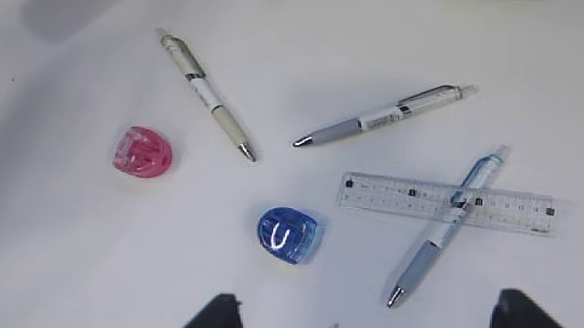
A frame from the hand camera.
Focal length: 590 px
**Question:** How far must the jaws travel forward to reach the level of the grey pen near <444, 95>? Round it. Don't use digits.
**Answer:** Thirty-five centimetres

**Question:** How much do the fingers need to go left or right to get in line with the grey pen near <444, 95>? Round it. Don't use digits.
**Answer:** Right by seven centimetres

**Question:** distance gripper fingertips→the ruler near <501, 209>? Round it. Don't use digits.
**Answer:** Thirty-three centimetres

